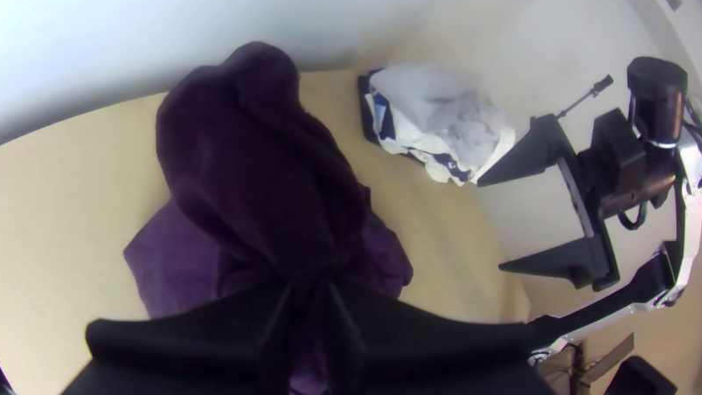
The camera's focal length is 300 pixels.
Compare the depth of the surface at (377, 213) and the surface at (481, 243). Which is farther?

the surface at (481, 243)

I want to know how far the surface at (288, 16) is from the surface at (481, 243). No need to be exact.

626 millimetres

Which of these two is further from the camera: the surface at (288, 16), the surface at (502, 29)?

the surface at (502, 29)

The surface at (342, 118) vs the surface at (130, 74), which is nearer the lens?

the surface at (130, 74)

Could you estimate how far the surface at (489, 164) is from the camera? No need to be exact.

564 millimetres

